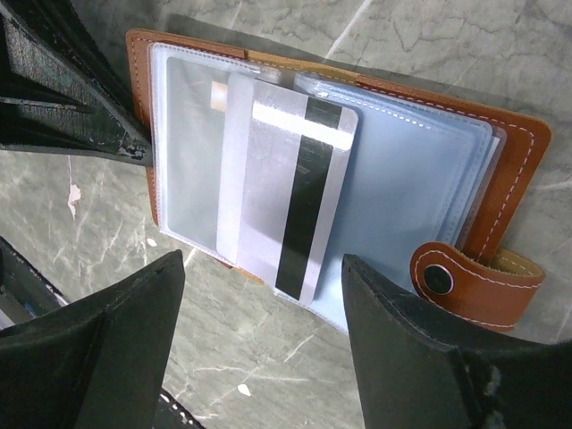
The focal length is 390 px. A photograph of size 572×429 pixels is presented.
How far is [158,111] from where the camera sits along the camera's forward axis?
0.168 metres

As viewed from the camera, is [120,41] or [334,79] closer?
[334,79]

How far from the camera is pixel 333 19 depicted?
12.9 centimetres

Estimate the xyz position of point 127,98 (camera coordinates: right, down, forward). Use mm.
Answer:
(-73, -53, 175)

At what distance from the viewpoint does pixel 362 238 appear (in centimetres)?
13.7

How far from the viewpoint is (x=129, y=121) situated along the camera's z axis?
0.565 feet

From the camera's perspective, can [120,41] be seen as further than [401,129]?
Yes

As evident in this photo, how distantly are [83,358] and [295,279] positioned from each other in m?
0.099

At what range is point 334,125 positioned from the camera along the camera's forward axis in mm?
126

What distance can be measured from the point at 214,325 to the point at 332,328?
0.084 metres

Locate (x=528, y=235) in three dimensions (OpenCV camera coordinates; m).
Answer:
(0.075, 0.006, 0.120)

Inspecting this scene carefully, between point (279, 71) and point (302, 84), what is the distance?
0.038 ft

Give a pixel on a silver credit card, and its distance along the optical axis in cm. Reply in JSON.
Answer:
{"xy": [283, 197], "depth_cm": 14.9}

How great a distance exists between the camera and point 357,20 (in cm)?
12.5

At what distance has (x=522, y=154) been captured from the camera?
0.346 feet

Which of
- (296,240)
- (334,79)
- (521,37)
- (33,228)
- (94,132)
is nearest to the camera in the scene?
(521,37)

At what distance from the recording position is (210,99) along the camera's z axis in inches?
5.99

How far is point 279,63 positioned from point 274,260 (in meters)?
0.078
